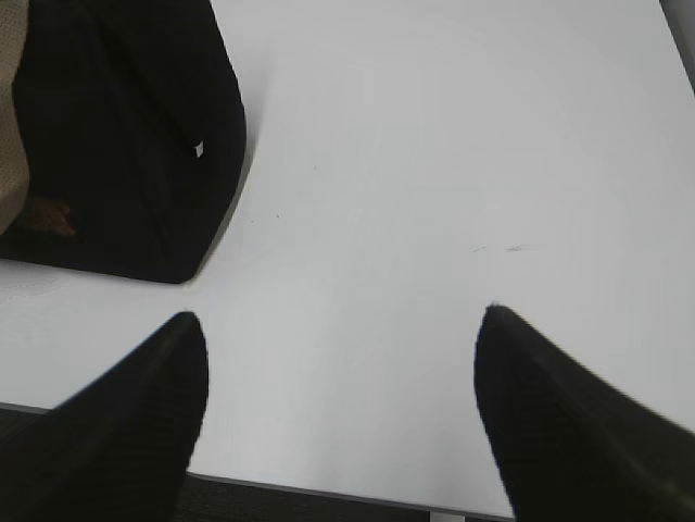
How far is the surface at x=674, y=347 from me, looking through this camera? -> 0.357 m
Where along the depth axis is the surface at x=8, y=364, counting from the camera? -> 0.341 m
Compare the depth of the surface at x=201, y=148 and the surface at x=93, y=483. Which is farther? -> the surface at x=201, y=148
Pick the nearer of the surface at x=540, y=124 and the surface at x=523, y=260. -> the surface at x=523, y=260
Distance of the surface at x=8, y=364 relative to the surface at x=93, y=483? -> 0.332 m
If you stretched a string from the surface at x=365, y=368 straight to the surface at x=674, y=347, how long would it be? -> 0.207 m
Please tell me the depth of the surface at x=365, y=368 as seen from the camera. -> 0.344 m
